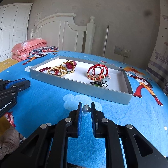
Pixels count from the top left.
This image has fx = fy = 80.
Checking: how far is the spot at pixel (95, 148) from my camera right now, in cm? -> About 8.4 centimetres from the camera.
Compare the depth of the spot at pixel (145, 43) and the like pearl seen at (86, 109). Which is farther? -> The spot at pixel (145, 43) lies farther out.
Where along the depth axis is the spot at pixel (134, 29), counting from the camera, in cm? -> I'd say 54.5 centimetres.
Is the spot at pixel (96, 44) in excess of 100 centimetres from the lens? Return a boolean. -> false
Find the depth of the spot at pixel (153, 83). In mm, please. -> 302 millimetres or so.
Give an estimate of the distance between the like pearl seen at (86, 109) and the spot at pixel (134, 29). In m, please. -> About 0.900 metres apart.
